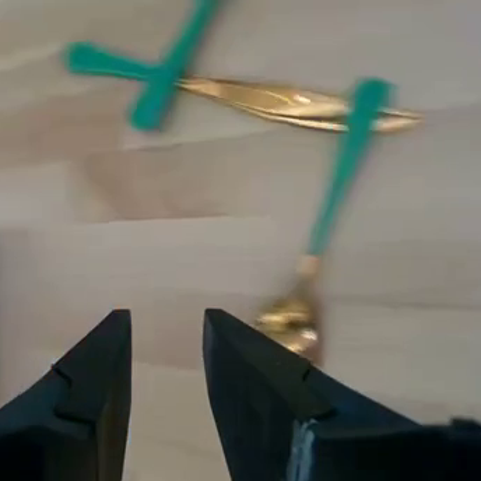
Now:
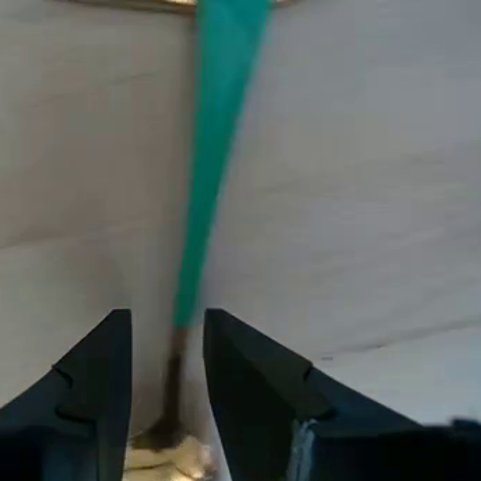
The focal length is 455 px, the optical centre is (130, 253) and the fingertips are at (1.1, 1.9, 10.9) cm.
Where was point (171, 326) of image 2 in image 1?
[306, 254]
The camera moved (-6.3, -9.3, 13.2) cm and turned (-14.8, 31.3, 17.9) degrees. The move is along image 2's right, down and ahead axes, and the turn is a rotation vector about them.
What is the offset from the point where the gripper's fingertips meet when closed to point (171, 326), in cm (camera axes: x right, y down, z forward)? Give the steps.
Match in image 1: (306, 254)
Lens distortion: small
Corrected for the turn = (306, 254) rotated by (14.8, -31.3, -17.9) degrees = (26, 121)
Disparity in y = 121 - 326 = -205 px
Pixels from centre = 121 - 253 = -132 px
Depth = (focal length × move down - pixels from centre × move ahead) / disparity = (455 × (-9.3) - (-132) × 13.2) / (-205) = (-4231.5 - (-1742.4)) / (-205) = -2489.1 / (-205) = 12.1 cm
Right of the camera = (x - centre x) × depth / focal length = (171 - 130) × 12.1 / 455 = 1.1 cm
Down from the camera = (y - centre y) × depth / focal length = (326 - 253) × 12.1 / 455 = 1.9 cm
Offset = (right, down, depth) - fingertips = (1.1, 1.9, 12.1) - (1.1, 1.9, 10.9) = (0.0, 0.0, 1.2) cm
Between the fingers? maybe
